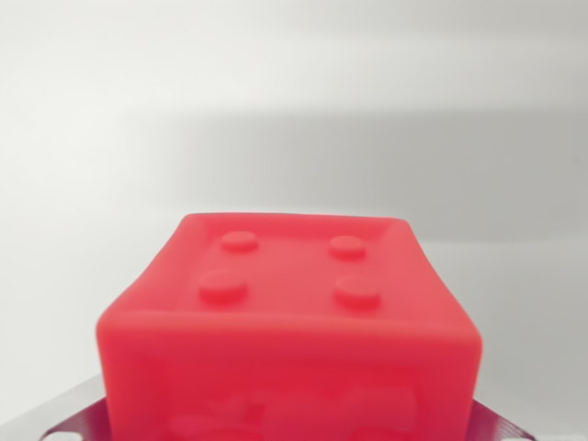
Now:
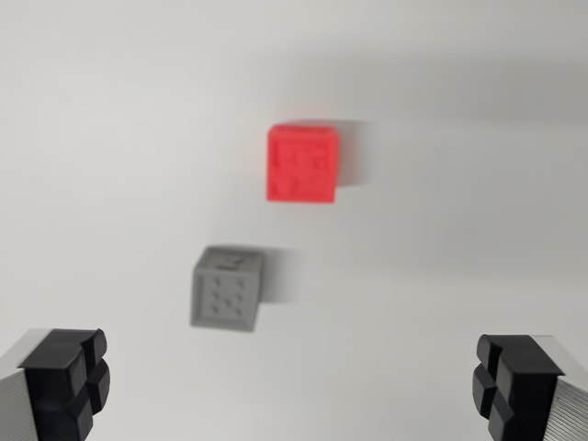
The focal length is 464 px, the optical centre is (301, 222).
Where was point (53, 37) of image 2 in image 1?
out of view
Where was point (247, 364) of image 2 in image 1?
out of view
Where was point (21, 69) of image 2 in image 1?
out of view
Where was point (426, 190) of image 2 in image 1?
[548, 232]
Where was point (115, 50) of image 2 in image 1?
out of view
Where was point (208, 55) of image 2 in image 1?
out of view
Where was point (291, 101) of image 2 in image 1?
[296, 72]
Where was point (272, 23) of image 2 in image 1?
out of view
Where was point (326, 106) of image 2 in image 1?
[363, 79]
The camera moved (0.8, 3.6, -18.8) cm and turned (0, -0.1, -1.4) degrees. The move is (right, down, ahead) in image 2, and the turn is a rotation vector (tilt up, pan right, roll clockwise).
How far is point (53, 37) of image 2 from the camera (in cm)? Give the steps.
Same point in image 1: out of view, so can't triangulate
Depth ≈ 38.3 cm
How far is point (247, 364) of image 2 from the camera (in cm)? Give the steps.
Same point in image 1: out of view, so can't triangulate
Depth ≈ 46.5 cm
